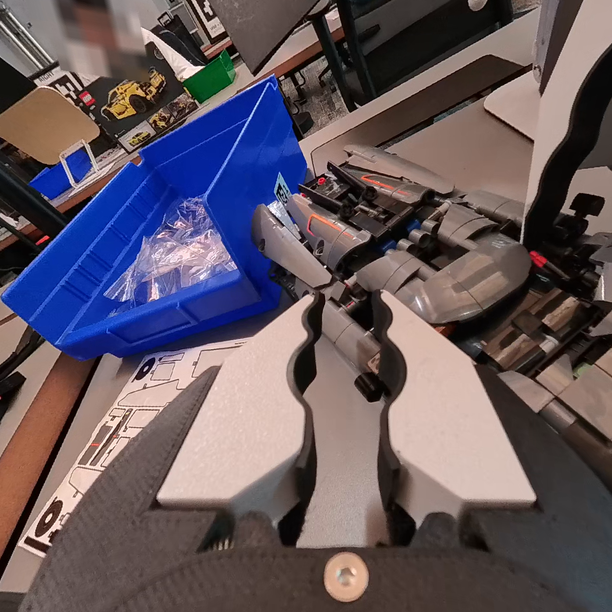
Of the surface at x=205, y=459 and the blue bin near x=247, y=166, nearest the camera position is the surface at x=205, y=459.
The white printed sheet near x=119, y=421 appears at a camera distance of 30.5 centimetres.
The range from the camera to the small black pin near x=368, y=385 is 14.0 centimetres.
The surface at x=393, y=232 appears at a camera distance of 17.9 centimetres.
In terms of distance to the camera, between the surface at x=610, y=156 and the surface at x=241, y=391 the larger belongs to the surface at x=610, y=156.
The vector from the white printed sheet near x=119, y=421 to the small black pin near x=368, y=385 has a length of 24.9 centimetres.
